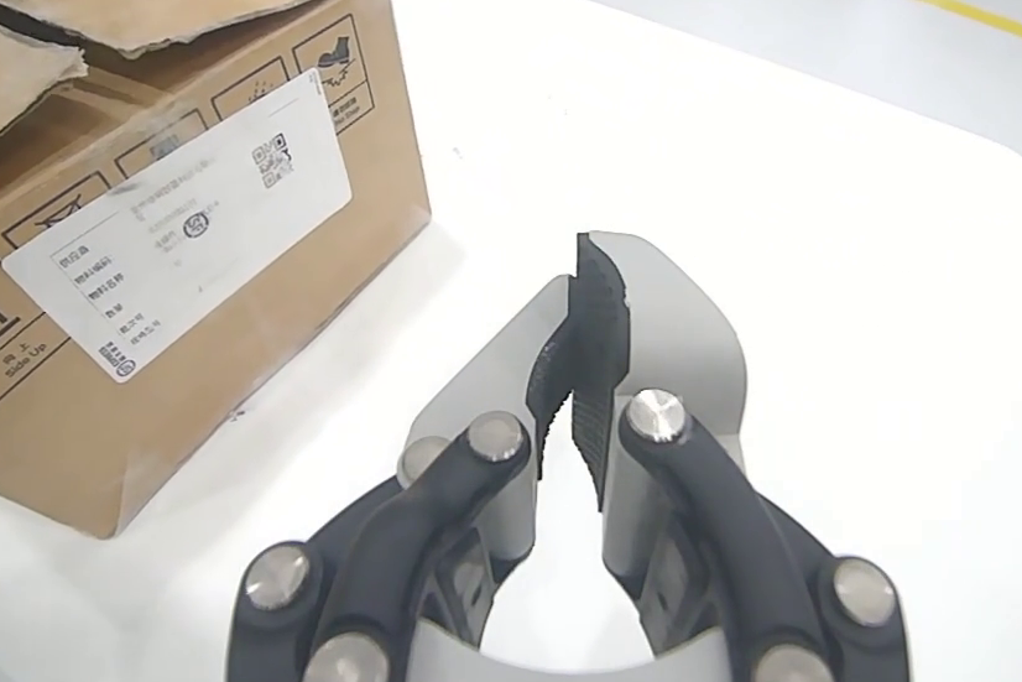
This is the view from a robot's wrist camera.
- Which has more distance from the camera: the white label or the box? Format: JSON
- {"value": "white label"}
- The white label seen at (176,225) from the box seen at (61,144), distance, in millimetres? Format: JSON
- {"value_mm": 48}
- Estimate the actual length of the white label. Report lengths in millimetres. Format: JSON
- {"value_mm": 127}
